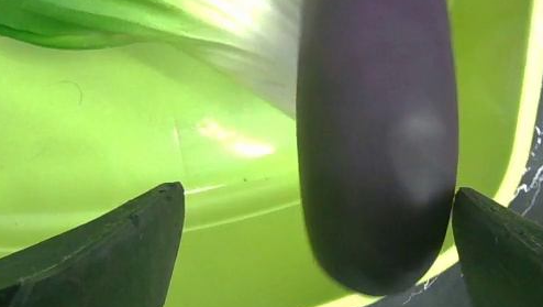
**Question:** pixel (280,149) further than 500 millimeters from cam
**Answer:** nope

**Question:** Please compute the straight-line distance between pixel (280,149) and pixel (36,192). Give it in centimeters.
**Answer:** About 11.4 centimeters, straight-line.

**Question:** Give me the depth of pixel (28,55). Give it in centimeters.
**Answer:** Its depth is about 21.0 centimeters.

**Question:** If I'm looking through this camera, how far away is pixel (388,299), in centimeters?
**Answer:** Looks like 29.5 centimeters.

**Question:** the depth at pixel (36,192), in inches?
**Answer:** About 9.0 inches from the camera.

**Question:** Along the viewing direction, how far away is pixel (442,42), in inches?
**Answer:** 5.1 inches, roughly.

